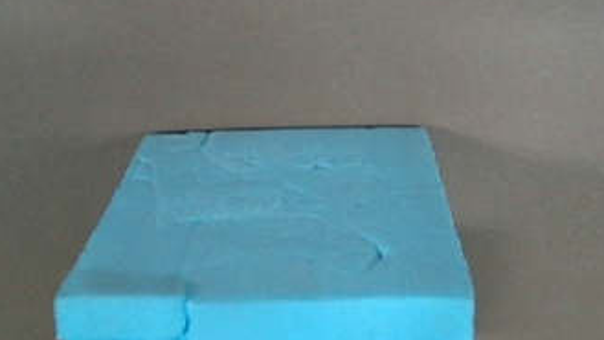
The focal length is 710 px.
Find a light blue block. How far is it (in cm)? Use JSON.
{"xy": [265, 307], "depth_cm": 10.4}
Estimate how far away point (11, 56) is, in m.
0.151
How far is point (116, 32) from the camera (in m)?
0.149
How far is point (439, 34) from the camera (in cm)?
14.9
